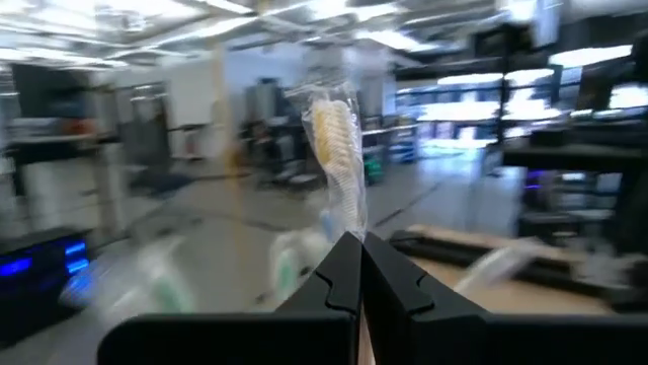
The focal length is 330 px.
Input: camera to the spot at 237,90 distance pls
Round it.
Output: Close to 16 feet.
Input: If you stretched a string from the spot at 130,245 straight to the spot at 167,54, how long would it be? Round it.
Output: Roughly 9 feet in a straight line.
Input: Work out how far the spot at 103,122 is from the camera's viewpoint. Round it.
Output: The camera is 8 feet from the spot at 103,122.
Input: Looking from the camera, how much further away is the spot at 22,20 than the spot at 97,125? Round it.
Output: Around 4 feet, I think.
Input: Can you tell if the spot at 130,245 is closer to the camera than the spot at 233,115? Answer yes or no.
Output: Yes.
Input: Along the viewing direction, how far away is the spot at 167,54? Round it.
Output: I'd say 14 feet.
